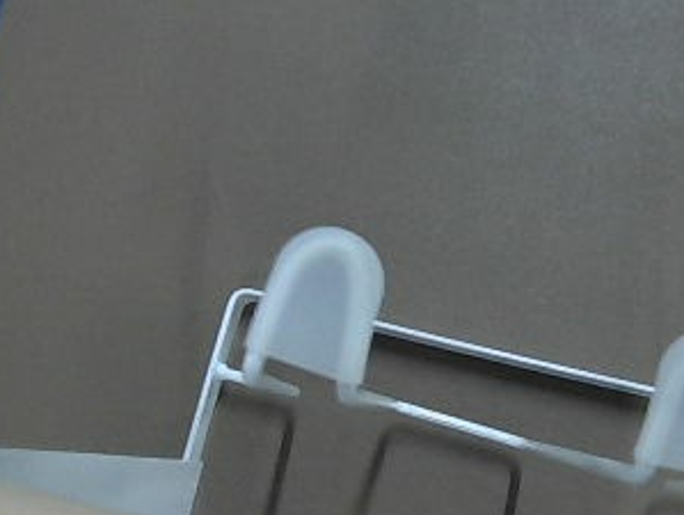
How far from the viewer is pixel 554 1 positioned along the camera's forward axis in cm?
35.4

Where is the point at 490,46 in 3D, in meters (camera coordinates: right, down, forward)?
(0.049, -0.069, 0.353)

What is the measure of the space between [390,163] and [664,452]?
7.59 inches

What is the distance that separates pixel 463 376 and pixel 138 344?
104mm

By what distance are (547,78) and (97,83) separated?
14.8 cm

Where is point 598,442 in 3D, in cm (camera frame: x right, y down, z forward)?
(8.0, 5.7, 32.0)

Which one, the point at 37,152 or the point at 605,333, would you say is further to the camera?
the point at 37,152

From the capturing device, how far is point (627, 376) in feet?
1.062

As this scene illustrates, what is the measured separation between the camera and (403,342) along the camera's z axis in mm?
333

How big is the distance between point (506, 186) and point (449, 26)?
0.189ft

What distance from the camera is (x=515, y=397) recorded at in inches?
12.82

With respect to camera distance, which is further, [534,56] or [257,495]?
[534,56]

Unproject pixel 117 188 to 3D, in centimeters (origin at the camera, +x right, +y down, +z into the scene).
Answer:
(-7.2, -2.2, 35.7)

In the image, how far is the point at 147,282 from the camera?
1.143 ft

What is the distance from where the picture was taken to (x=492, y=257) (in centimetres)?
33.8

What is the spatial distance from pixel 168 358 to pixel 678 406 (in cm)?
20.5

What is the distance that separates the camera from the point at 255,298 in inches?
13.43

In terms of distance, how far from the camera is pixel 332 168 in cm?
35.0

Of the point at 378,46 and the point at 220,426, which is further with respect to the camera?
the point at 378,46

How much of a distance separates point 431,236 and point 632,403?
0.083 metres

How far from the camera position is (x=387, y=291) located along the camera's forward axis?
1.111ft
